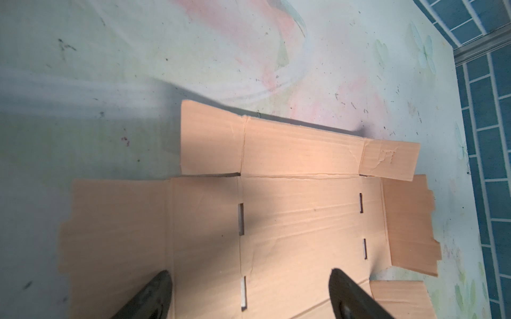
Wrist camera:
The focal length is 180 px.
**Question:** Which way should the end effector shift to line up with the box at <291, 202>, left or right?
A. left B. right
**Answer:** B.

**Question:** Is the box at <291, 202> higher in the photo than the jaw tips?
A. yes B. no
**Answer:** A.

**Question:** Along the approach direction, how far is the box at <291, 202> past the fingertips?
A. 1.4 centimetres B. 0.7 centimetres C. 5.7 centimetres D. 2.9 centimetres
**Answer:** C.

